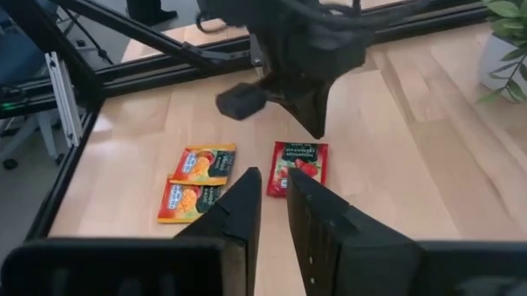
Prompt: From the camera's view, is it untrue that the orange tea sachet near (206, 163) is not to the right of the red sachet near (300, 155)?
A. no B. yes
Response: A

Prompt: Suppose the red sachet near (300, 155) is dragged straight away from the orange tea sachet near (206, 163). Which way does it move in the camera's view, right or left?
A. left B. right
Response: B

